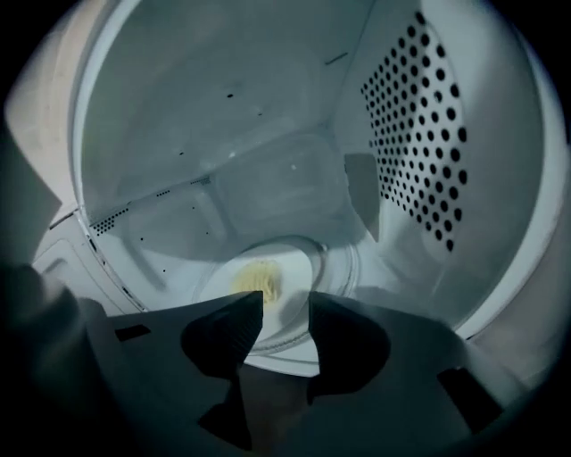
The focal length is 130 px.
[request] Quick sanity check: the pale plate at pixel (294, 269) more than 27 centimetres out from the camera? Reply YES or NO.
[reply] NO
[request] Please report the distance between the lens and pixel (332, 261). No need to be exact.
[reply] Approx. 17 centimetres
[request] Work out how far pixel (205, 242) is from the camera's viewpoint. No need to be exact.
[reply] Approx. 29 centimetres
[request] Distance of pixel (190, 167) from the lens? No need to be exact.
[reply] Approx. 19 centimetres
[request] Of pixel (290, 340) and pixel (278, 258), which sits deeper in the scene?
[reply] Pixel (278, 258)
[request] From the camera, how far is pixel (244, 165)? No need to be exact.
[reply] Approx. 25 centimetres
